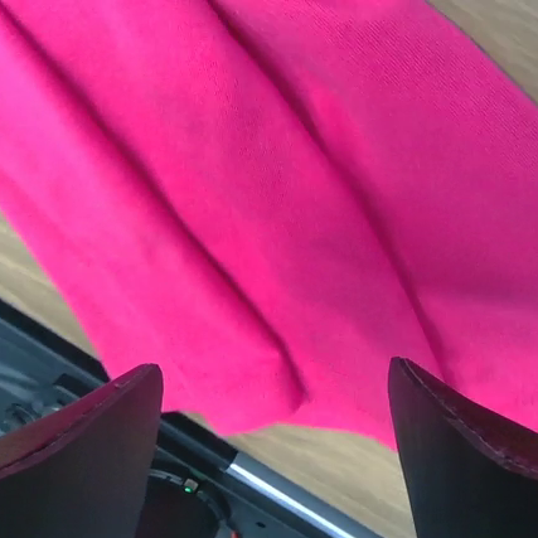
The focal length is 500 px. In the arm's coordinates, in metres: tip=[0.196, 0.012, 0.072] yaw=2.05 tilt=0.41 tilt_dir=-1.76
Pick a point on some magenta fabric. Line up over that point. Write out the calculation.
Magenta fabric: pixel (272, 198)
Spot straight below the gripper: (319, 284)
Error right in the picture ≈ -0.017 m
Error up in the picture ≈ 0.032 m
Picture right, in the arm's axes = (cos(yaw), sin(yaw)) = (cos(2.05), sin(2.05)) = (-0.461, 0.887)
Picture up, in the arm's axes = (-sin(yaw), cos(yaw)) = (-0.887, -0.461)
Move = error right × picture right + error up × picture up = -0.017 × (-0.461, 0.887) + 0.032 × (-0.887, -0.461) = (-0.021, -0.030) m
Goal = tip + move = (0.196, 0.012) + (-0.021, -0.030) = (0.175, -0.018) m
Length of the move = √((-0.021)² + (-0.030)²) = 0.037 m
Lined up to begin with (within 0.02 m)? 0.037 ≥ 0.02, so no
